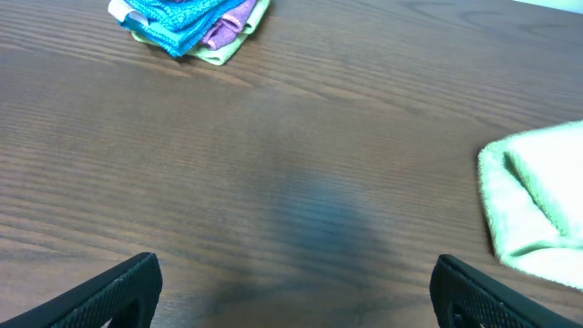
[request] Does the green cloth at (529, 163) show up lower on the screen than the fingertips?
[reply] nope
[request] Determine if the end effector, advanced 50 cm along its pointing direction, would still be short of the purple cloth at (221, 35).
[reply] nope
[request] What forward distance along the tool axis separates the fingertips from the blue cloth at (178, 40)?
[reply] roughly 21.1 cm
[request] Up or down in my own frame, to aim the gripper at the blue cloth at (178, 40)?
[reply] up
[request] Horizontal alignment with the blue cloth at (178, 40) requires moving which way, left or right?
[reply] left
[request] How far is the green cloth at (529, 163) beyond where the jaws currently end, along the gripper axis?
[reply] roughly 16.3 cm
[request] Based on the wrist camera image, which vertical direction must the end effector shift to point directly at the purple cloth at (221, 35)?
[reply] up
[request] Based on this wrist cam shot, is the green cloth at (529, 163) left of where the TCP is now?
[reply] nope
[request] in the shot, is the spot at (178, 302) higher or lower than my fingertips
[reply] lower
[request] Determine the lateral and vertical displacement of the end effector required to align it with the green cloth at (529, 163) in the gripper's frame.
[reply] right: 20.9 cm / down: 4.1 cm
